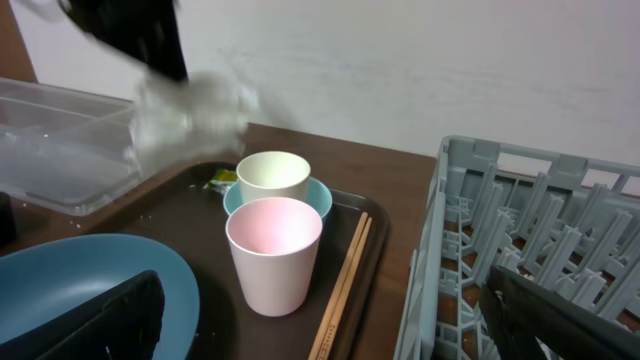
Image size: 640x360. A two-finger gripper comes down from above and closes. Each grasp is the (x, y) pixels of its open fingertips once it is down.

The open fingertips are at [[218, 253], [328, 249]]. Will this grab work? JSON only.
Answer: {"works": true}

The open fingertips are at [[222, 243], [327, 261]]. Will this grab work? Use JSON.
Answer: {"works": true}

